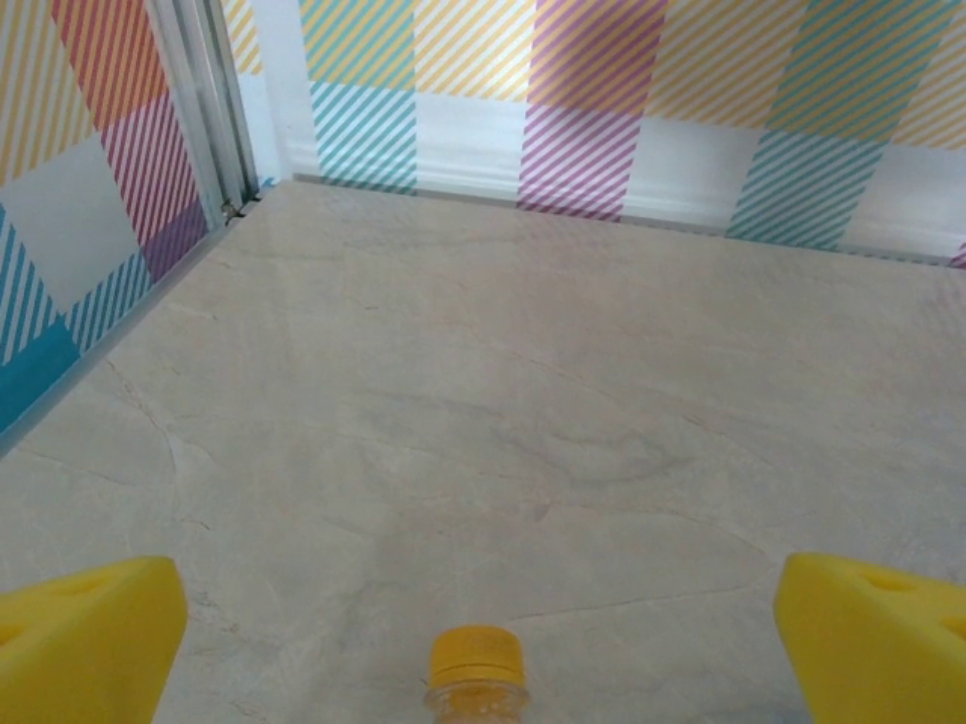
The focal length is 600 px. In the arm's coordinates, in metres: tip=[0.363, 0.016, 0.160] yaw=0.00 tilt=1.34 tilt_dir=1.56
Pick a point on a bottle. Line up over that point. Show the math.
Bottle: pixel (477, 682)
Going straight down, the gripper lands: below the picture
Offset right in the picture ≈ 0.006 m
Offset up in the picture ≈ 0.025 m
Picture right, in the arm's axes = (cos(yaw), sin(yaw)) = (cos(0.00), sin(0.00)) = (1.000, 0.000)
Picture up, in the arm's axes = (-sin(yaw), cos(yaw)) = (0.000, 1.000)
Move = offset right · picture right + offset up · picture up = 0.006 · (1.000, 0.000) + 0.025 · (0.000, 1.000) = (0.006, 0.025) m
New position = tip + move = (0.363, 0.016) + (0.006, 0.025) = (0.369, 0.041) m
Length of the move = √(0.006² + 0.025²) = 0.026 m
Lined up before moving (within 0.02 m)? 0.026 ≥ 0.02, so no
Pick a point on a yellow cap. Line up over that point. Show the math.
Yellow cap: pixel (468, 652)
Going straight down, the gripper lands: below the picture
Offset right in the picture ≈ 0.003 m
Offset up in the picture ≈ 0.033 m
Picture right, in the arm's axes = (cos(yaw), sin(yaw)) = (cos(0.00), sin(0.00)) = (1.000, 0.000)
Picture up, in the arm's axes = (-sin(yaw), cos(yaw)) = (0.000, 1.000)
Move = offset right · picture right + offset up · picture up = 0.003 · (1.000, 0.000) + 0.033 · (0.000, 1.000) = (0.003, 0.033) m
New position = tip + move = (0.363, 0.016) + (0.003, 0.033) = (0.366, 0.049) m
Length of the move = √(0.003² + 0.033²) = 0.033 m
Lined up before moving (within 0.02 m)? 0.033 ≥ 0.02, so no
